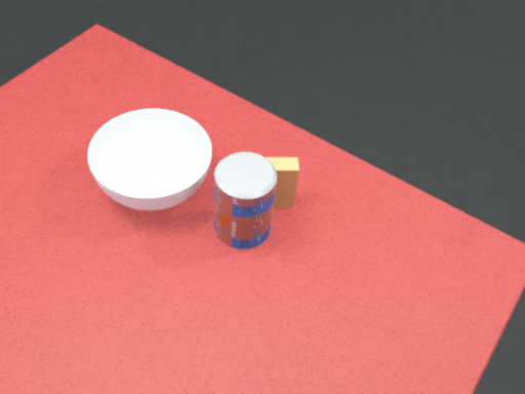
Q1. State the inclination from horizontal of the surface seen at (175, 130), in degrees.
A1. 69 degrees

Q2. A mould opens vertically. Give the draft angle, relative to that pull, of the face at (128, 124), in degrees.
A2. 11 degrees

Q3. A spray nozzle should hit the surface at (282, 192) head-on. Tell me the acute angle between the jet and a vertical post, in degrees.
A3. 90 degrees

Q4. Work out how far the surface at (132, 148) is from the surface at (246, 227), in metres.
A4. 0.219m

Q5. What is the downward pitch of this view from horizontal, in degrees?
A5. 50 degrees

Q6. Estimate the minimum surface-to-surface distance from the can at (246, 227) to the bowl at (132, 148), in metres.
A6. 0.023m

